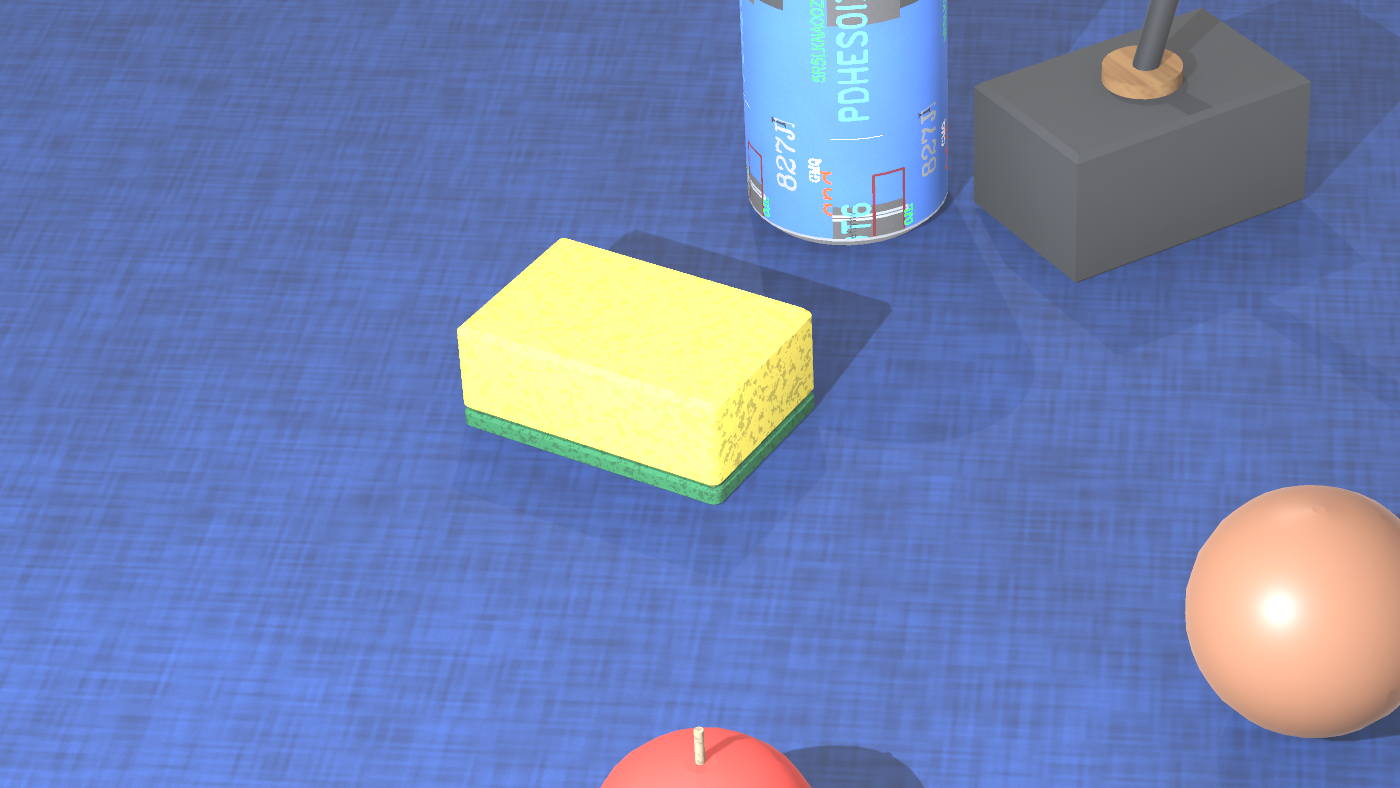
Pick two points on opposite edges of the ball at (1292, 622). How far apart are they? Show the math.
Actual size ≈ 6.5 cm
Endpoints: (1292, 486), (1292, 735)
Apparent size = 735 - 486 = 249 px
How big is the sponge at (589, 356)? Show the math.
Actual size ≈ 10.5 cm
Endpoints: (467, 321), (802, 419)
Apparent size = √((802 - 467)² + (419 - 321)²) = 349 px
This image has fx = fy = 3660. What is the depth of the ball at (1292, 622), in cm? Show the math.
Depth = focal length × actual size / apparent size = 3660 × 6.5 / 249 = 95.5 cm
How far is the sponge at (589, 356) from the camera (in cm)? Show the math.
Depth = focal length × actual size / apparent size = 3660 × 10.5 / 349 = 110.1 cm
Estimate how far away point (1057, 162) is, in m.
1.143
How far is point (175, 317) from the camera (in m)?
1.167
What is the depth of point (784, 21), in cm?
113.9
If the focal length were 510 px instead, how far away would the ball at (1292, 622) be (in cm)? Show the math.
Depth = focal length × actual size / apparent size = 510 × 6.5 / 249 = 13.3 cm
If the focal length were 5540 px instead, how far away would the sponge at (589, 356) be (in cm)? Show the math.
Depth = focal length × actual size / apparent size = 5540 × 10.5 / 349 = 166.7 cm
